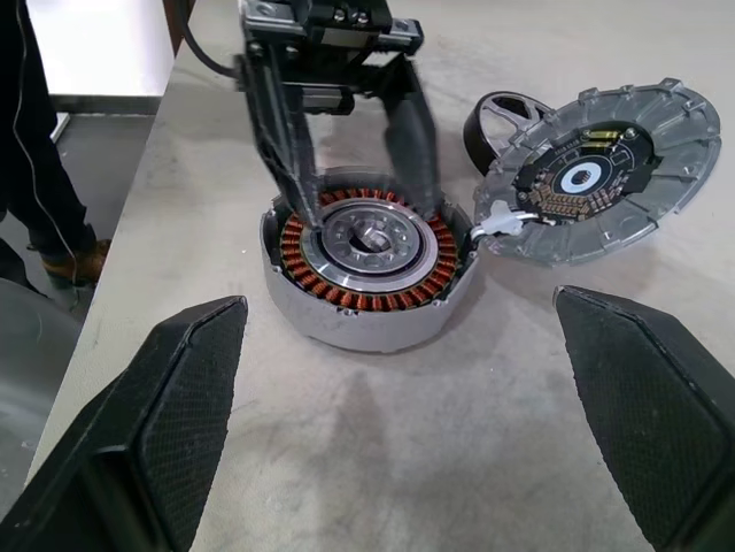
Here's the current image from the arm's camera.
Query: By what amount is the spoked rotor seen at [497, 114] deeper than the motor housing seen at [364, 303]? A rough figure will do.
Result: About 9 cm.
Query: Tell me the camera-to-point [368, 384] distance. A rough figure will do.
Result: About 17 cm.
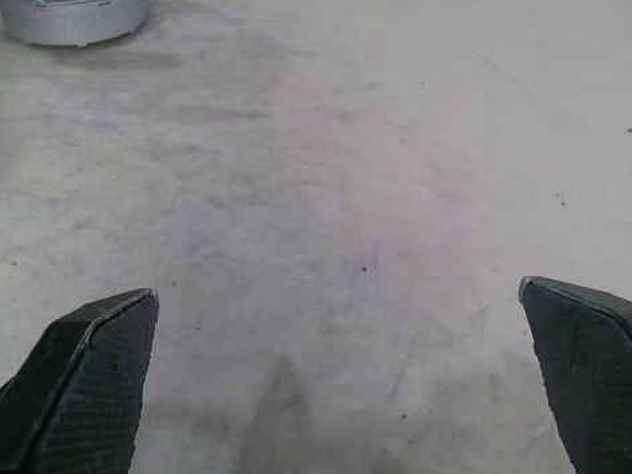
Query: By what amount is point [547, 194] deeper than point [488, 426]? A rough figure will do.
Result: About 8 cm.
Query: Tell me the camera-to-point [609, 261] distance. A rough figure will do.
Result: About 20 cm.
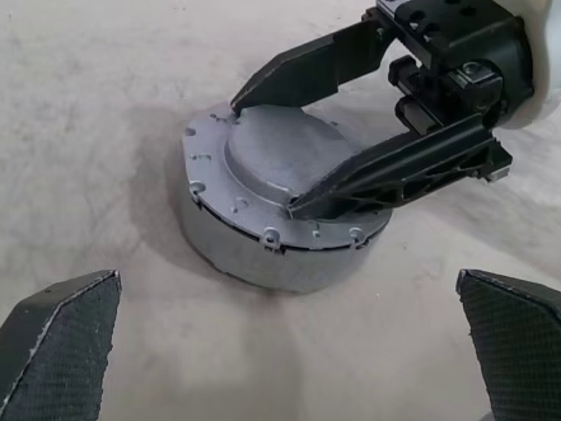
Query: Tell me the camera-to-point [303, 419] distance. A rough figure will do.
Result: About 17 cm.
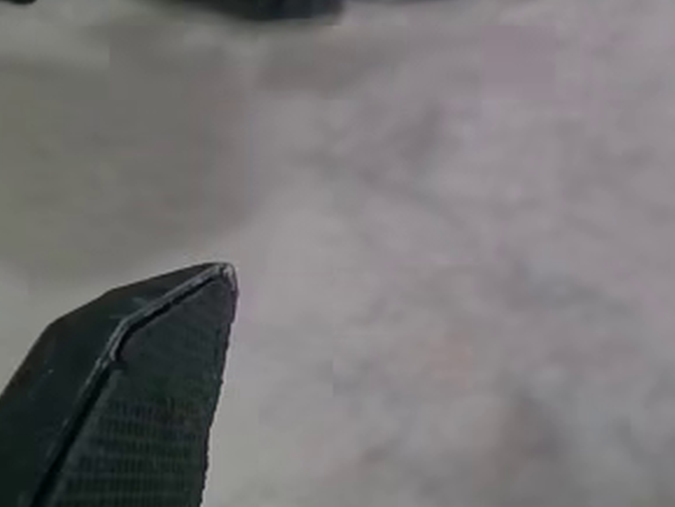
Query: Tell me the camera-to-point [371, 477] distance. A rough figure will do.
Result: About 20 cm.
